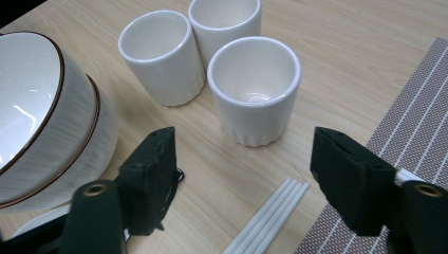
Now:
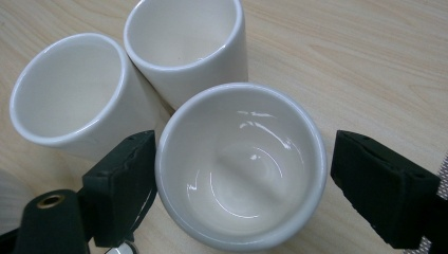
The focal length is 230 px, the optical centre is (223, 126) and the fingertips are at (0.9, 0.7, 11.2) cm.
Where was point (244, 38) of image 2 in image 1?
[260, 19]
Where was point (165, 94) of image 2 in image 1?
[206, 53]
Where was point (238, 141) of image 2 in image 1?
[253, 82]
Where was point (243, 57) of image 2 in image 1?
[258, 30]
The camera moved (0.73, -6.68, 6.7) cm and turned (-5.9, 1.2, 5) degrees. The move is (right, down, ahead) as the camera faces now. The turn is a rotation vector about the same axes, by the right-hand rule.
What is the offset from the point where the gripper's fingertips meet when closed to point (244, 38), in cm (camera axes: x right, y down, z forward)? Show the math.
In image 1: (260, 19)
Lens distortion: small
With the camera's turn undone = (260, 19) rotated by (5.9, -1.2, -5) degrees = (246, -14)
Parallax in y = -14 - 38 = -52 px
Pixels from centre = -14 - 126 = -140 px
Depth = (focal length * move down - pixels from centre * move ahead) / parallax = (230 * (-6.68) - (-140) * 6.7) / (-52) = (-1536.4 - (-938)) / (-52) = -598.4 / (-52) = 11.5 cm
Right of the camera = (x - centre x) * depth / focal length = (244 - 223) * 11.5 / 230 = 1.1 cm
Down from the camera = (y - centre y) * depth / focal length = (38 - 126) * 11.5 / 230 = -4.4 cm
From the fingertips = (right, down, depth) - fingertips = (1.1, -4.4, 11.5) - (0.9, 0.7, 11.2) = (0.2, -5.1, 0.3) cm
Between the fingers? no
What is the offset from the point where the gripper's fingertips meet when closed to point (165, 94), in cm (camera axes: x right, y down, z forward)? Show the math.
In image 1: (206, 53)
Lens distortion: small
With the camera's turn undone = (206, 53) rotated by (5.9, -1.2, -5) degrees = (193, 28)
Parallax in y = 28 - 94 = -66 px
Pixels from centre = 28 - 126 = -98 px
Depth = (focal length * move down - pixels from centre * move ahead) / parallax = (230 * (-6.68) - (-98) * 6.7) / (-66) = (-1536.4 - (-656.6)) / (-66) = -879.8 / (-66) = 13.3 cm
Right of the camera = (x - centre x) * depth / focal length = (165 - 223) * 13.3 / 230 = -3.4 cm
Down from the camera = (y - centre y) * depth / focal length = (94 - 126) * 13.3 / 230 = -1.9 cm
From the fingertips = (right, down, depth) - fingertips = (-3.4, -1.9, 13.3) - (0.9, 0.7, 11.2) = (-4.3, -2.6, 2.1) cm
Between the fingers? no
